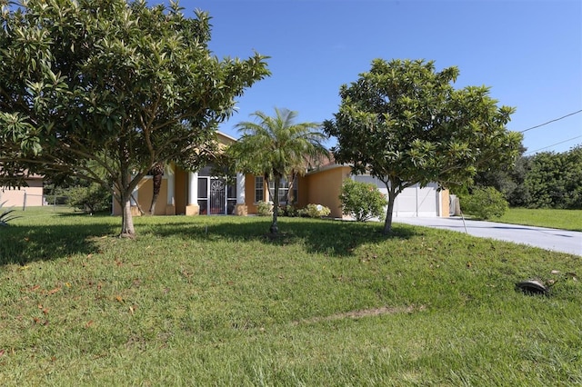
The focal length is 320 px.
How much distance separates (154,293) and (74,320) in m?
1.14

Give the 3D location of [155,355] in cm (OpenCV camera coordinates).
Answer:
(-161, 194, 388)

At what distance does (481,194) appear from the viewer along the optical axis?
18375mm

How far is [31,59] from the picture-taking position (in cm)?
496

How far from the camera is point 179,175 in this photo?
18.7m

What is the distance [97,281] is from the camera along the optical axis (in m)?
5.73

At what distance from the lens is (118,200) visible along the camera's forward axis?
8.23 meters

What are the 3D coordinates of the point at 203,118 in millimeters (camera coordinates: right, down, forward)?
(-2046, -1750, 7574)

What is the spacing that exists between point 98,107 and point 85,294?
3.06m

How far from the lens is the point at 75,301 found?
16.9ft

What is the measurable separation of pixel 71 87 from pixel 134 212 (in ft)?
39.9

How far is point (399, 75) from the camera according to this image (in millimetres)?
8438

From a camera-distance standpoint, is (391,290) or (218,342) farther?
(391,290)

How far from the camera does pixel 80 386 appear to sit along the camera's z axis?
3.20 meters

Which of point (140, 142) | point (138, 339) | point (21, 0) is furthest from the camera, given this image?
point (140, 142)

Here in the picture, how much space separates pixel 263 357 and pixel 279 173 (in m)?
6.52

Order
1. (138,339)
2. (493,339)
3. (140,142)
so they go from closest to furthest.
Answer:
(493,339), (138,339), (140,142)

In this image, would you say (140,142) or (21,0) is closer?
(21,0)

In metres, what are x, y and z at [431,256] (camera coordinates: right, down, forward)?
(3.26, 1.47, 7.54)

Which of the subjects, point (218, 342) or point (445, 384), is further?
point (218, 342)

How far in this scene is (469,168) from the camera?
7992 millimetres

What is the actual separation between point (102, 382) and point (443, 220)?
17265 millimetres

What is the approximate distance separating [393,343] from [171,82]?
5.24 meters
